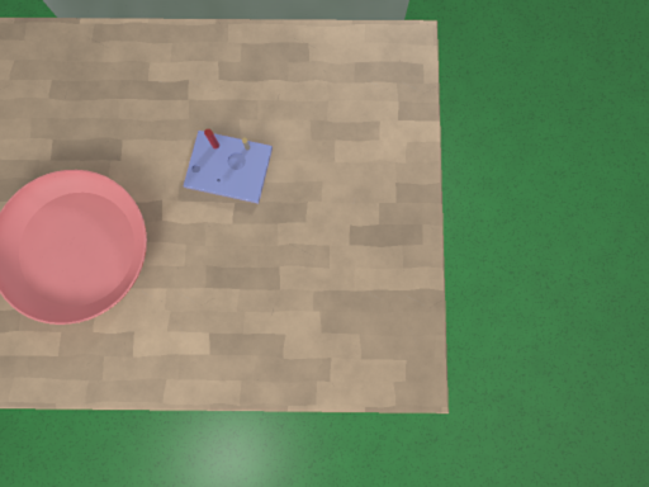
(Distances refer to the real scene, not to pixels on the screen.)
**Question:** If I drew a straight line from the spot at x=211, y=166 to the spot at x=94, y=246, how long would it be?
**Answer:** 21.0 centimetres

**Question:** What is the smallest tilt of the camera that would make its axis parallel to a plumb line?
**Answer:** 10°

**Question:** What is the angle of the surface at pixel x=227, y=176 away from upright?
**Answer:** 89°

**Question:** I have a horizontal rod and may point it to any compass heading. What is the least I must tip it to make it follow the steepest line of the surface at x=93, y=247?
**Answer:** 0°

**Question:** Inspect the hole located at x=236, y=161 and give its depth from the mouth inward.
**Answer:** 0.5 centimetres

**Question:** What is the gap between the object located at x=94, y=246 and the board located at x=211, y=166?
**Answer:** 7.2 centimetres

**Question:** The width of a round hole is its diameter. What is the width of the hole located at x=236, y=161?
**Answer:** 2.7 centimetres

